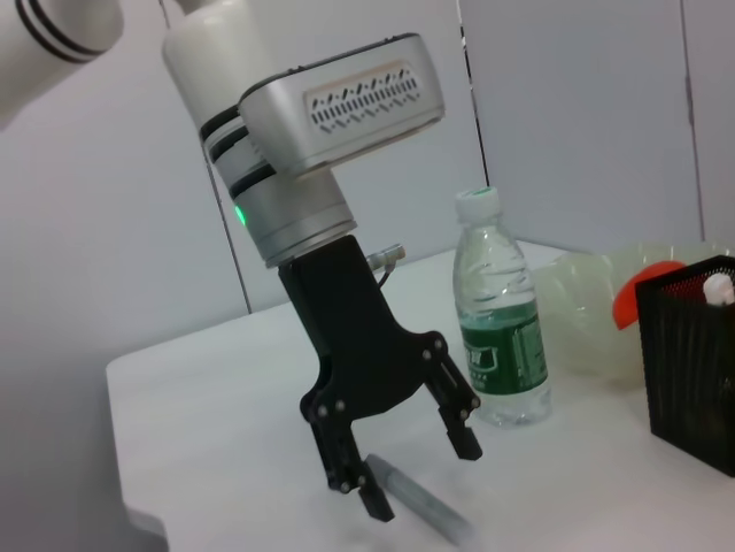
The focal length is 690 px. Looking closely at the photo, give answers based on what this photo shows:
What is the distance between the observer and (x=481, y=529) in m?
0.429

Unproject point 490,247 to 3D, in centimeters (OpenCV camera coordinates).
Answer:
(8.4, -2.2, 50.5)

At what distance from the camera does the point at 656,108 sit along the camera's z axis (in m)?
0.722

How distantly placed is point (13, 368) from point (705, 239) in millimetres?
818

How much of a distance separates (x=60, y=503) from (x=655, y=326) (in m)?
0.805

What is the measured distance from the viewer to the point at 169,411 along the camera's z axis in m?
0.705

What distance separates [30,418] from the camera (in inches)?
35.10

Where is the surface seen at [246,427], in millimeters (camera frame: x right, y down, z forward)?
(-117, 136, 634)

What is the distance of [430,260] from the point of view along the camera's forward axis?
1.048 metres

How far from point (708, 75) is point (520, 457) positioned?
1.340ft

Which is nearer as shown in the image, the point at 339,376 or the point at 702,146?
the point at 339,376

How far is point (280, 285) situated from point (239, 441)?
39.5 cm

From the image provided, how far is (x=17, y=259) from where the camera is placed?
852mm

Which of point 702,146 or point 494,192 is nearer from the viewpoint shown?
point 494,192

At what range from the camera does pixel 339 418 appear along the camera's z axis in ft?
1.224

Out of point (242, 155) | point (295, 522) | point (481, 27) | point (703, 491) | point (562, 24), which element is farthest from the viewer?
point (481, 27)

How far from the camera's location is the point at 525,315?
51.2 cm

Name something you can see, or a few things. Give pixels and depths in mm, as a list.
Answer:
- slim grey stick (423, 505): 447 mm
- bottle (502, 334): 512 mm
- pen holder (689, 344): 424 mm
